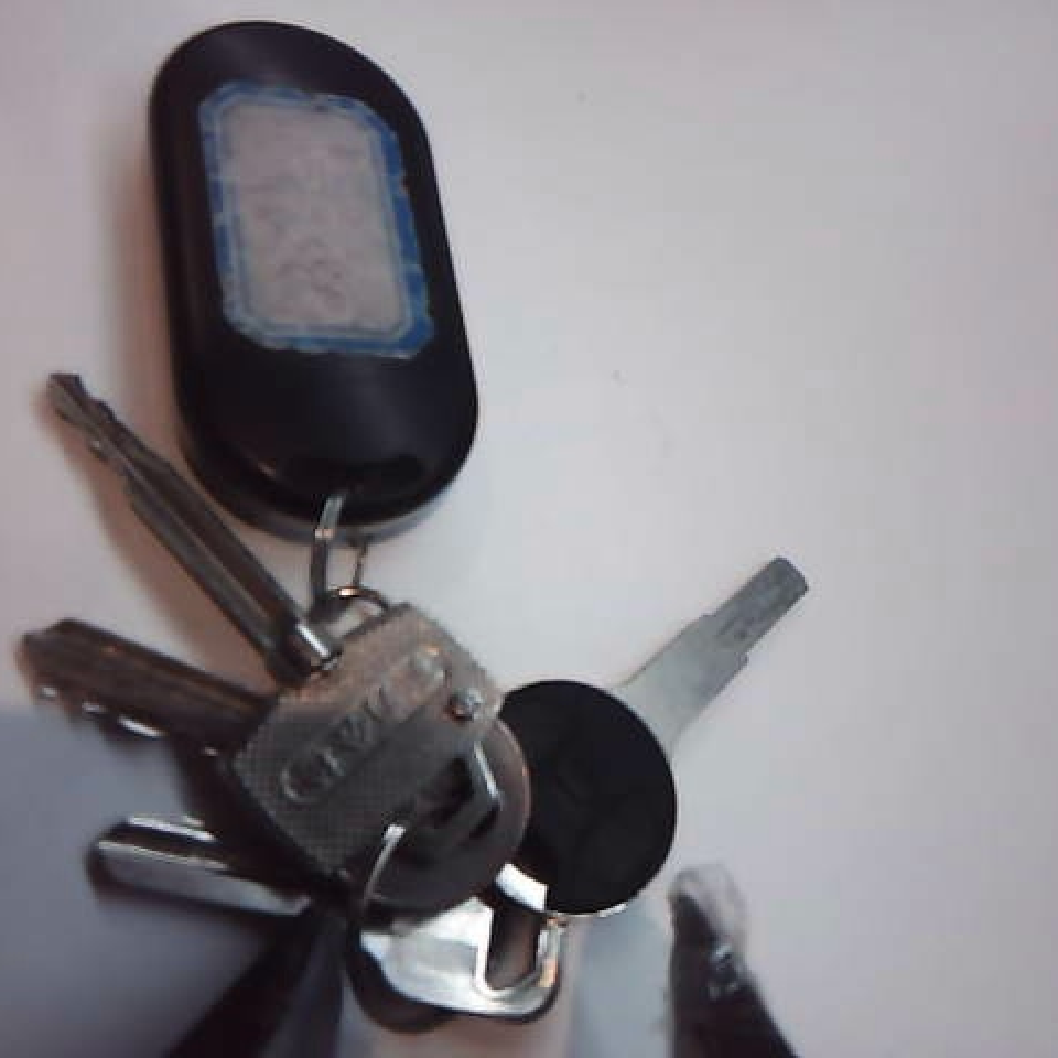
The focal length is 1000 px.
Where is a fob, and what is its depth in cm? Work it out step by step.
Position in the image: (320, 358)
Endpoints: (169, 291), (451, 260)
Size in pixels = √((451 - 169)² + (291 - 260)²) = 284 px
Physical size ≈ 3.2 cm
Depth = focal length · physical size / size in pixels = 1000 · 3.2 / 284 = 11.3 cm
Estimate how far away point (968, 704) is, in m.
0.149
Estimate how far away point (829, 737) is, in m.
0.135
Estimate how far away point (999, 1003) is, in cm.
13.2
